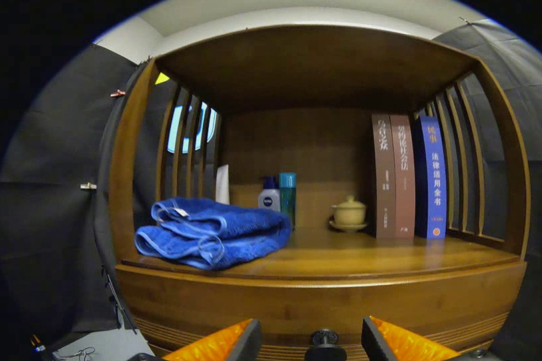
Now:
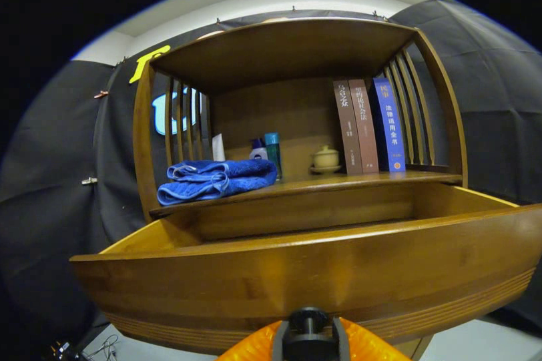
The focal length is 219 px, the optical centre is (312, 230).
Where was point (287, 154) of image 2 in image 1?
[304, 200]
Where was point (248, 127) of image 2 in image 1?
[262, 159]
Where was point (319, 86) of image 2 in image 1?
[352, 119]
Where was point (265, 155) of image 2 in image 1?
[277, 199]
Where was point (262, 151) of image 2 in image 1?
[274, 193]
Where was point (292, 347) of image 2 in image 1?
on the gripper
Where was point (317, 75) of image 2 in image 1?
[352, 104]
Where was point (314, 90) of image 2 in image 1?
[345, 123]
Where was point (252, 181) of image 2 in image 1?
[258, 246]
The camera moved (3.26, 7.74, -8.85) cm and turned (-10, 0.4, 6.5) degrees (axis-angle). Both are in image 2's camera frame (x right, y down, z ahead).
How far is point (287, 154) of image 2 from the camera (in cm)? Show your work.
In image 1: (304, 200)
Lens distortion: too large to triangulate
Depth ≈ 60.2 cm
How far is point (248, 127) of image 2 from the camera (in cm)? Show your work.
In image 1: (262, 159)
Lens distortion: too large to triangulate
Depth ≈ 56.6 cm
